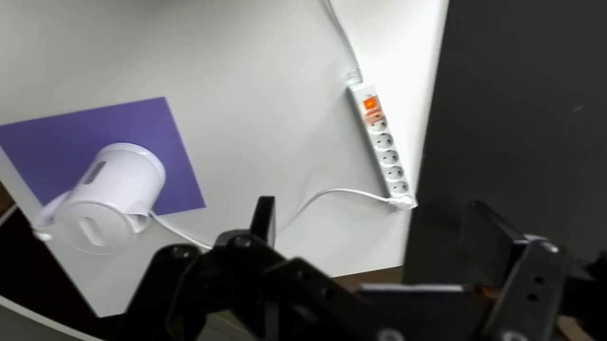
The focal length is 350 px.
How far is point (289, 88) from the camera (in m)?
0.67
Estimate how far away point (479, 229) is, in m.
0.15
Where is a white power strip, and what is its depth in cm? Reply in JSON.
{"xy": [386, 154], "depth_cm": 73.5}
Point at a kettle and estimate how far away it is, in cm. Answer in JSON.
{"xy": [118, 185], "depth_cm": 58.0}
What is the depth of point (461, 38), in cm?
65.3
